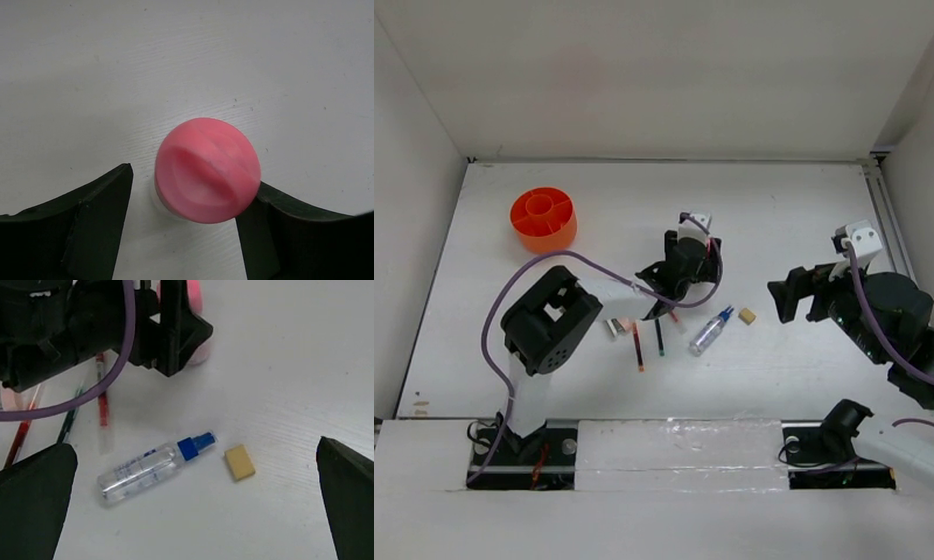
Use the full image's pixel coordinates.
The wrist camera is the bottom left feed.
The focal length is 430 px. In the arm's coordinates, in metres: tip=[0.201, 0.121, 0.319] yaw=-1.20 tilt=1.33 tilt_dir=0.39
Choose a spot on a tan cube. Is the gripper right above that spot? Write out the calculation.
Tan cube: pixel (238, 462)
Going straight down, the gripper lands at: (233, 548)
Offset right in the picture ≈ 0.009 m
Offset up in the picture ≈ 0.083 m
Picture right, in the arm's axes = (cos(yaw), sin(yaw)) = (cos(-1.20), sin(-1.20)) = (0.362, -0.932)
Picture up, in the arm's axes = (-sin(yaw), cos(yaw)) = (0.932, 0.362)
Move = offset right × picture right + offset up × picture up = 0.009 × (0.362, -0.932) + 0.083 × (0.932, 0.362) = (0.081, 0.022) m
Target = tip + move = (0.201, 0.121) + (0.081, 0.022) = (0.282, 0.143) m
Distance to move = √(0.081² + 0.022²) = 0.084 m
Lined up (within 0.02 m)? 0.084 ≥ 0.02, so no
